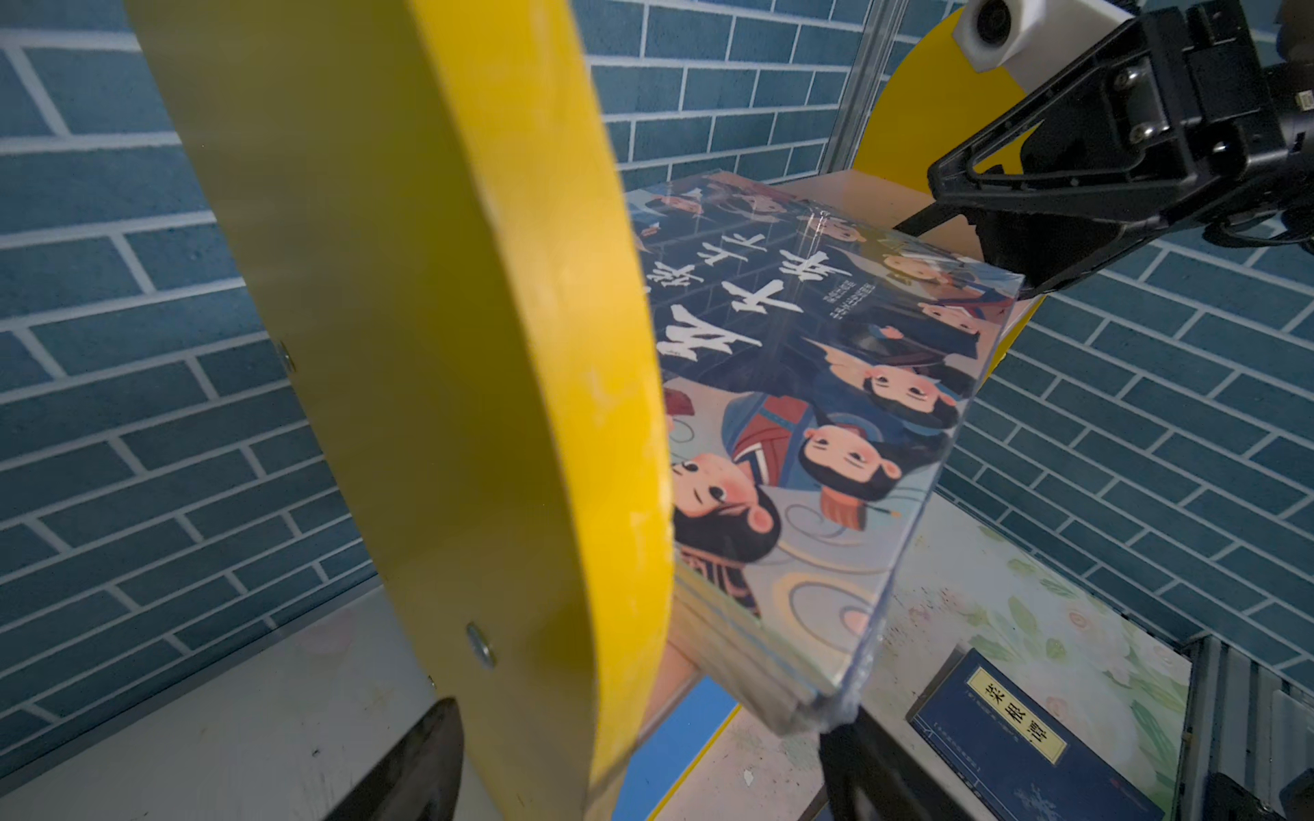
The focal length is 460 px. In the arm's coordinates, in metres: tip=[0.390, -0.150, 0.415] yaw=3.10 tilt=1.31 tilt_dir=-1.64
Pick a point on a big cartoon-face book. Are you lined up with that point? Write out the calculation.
Big cartoon-face book: at (828, 329)
Where the gripper would land if lowered vertically: (635, 716)
Offset right in the image ≈ 0.064 m
Offset up in the image ≈ 0.106 m
Image right, in the arm's axes = (cos(yaw), sin(yaw)) = (cos(3.10), sin(3.10)) = (-0.999, 0.042)
Image up, in the arm's axes = (-sin(yaw), cos(yaw)) = (-0.042, -0.999)
Move = offset right × image right + offset up × image up = 0.064 × (-0.999, 0.042) + 0.106 × (-0.042, -0.999) = (-0.068, -0.103) m
New position = tip + move = (0.390, -0.150) + (-0.068, -0.103) = (0.322, -0.253) m
Distance to move = √((-0.068)² + (-0.103)²) = 0.123 m
Lined up (within 0.02 m)? 0.123 ≥ 0.02, so no
